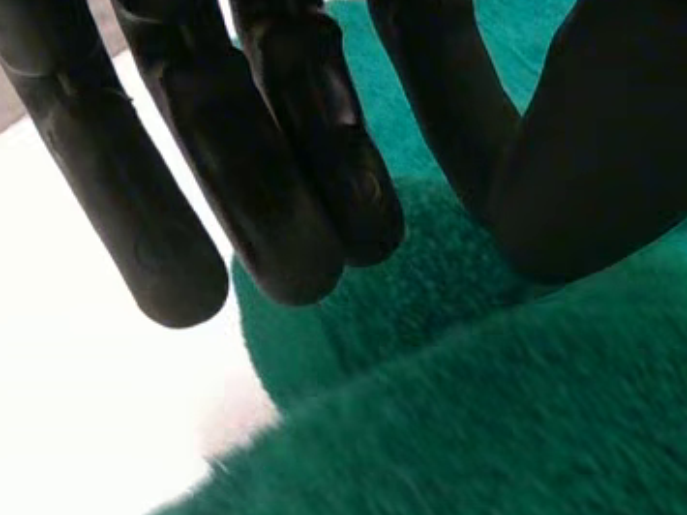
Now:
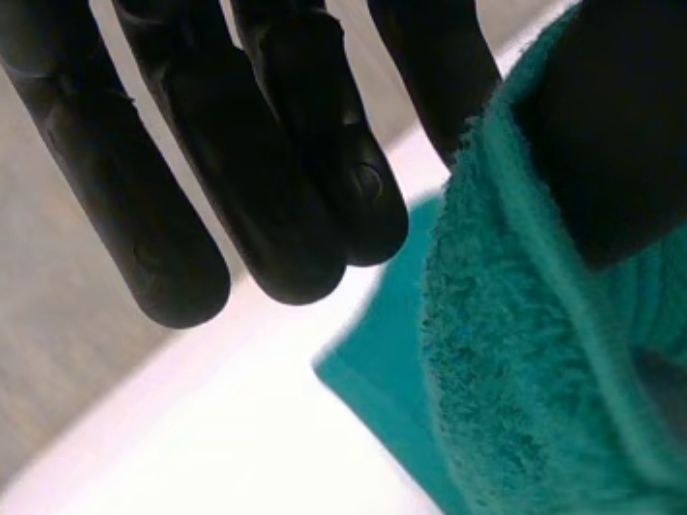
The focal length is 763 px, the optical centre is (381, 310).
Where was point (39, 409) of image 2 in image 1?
out of view
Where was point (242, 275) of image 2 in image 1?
hidden
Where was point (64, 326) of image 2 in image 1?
out of view
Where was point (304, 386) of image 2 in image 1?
hidden
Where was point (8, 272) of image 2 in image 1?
out of view
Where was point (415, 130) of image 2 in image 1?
out of view
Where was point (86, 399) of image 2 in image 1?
out of view
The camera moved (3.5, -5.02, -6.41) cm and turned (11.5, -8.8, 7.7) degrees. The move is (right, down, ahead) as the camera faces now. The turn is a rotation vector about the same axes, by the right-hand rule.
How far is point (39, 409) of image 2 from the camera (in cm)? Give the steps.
In image 1: out of view, so can't triangulate
Depth by eye: about 69.2 cm
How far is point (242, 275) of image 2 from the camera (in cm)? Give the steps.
In image 1: hidden, so can't triangulate
Depth by eye: about 70.7 cm
